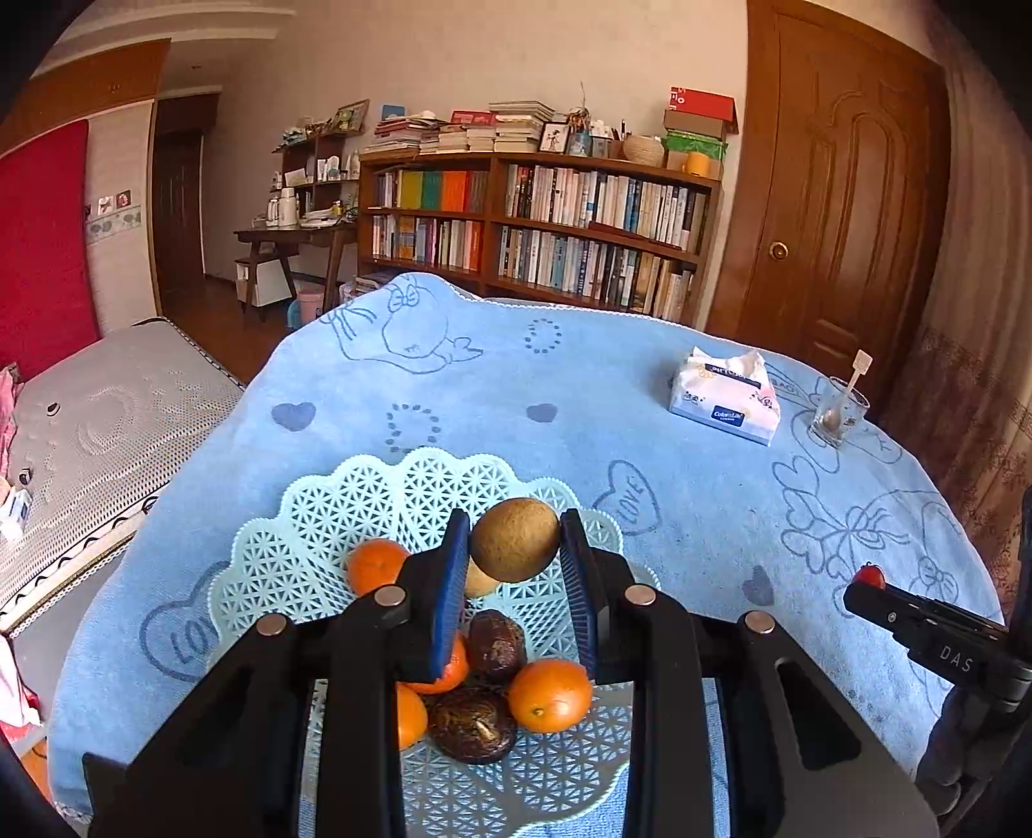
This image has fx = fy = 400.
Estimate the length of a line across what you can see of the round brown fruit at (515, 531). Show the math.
True size ≈ 2.7 cm
Edges: (515, 497), (515, 583)
Size in the image = 583 - 497 = 86 px
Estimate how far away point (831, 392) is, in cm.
39.4
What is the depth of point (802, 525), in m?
0.287
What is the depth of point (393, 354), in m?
0.389
